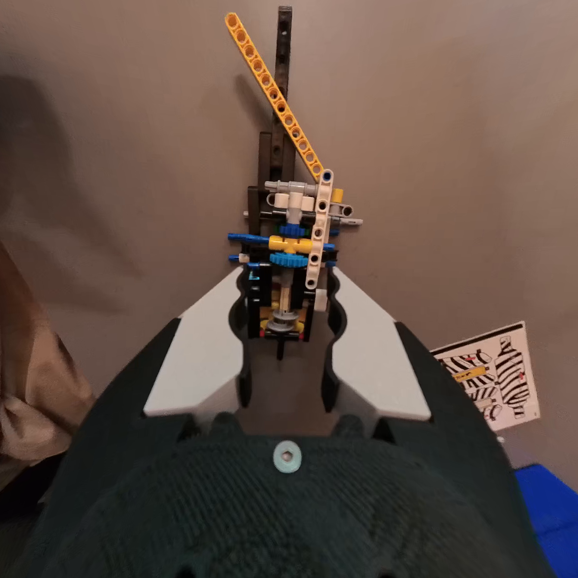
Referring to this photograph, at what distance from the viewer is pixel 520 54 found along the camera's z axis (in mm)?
160

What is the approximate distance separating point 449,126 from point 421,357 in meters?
0.18

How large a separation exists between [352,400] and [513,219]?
8.34 inches

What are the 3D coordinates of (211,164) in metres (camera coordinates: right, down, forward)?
(-0.056, -0.089, 0.174)

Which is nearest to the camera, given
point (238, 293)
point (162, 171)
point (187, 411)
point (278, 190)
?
point (187, 411)

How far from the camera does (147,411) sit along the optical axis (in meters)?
0.06

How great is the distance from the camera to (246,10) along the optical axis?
15.2 centimetres

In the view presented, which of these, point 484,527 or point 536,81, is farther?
point 536,81

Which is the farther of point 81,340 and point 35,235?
point 81,340

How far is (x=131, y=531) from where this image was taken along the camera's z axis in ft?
0.13

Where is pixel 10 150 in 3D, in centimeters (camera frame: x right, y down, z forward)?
(-19.5, -9.7, 17.0)

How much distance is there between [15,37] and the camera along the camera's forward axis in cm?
15.4

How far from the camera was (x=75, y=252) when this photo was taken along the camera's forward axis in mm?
188

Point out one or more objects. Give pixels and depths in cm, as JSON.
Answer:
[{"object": "striped sticker sheet", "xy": [488, 375], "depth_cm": 22.0}, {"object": "yellow beam", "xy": [275, 94], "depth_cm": 14.6}]

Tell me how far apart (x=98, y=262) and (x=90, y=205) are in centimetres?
4.2

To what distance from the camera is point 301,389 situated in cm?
22.2

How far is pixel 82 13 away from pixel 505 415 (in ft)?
1.48

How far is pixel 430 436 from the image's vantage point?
0.06 m
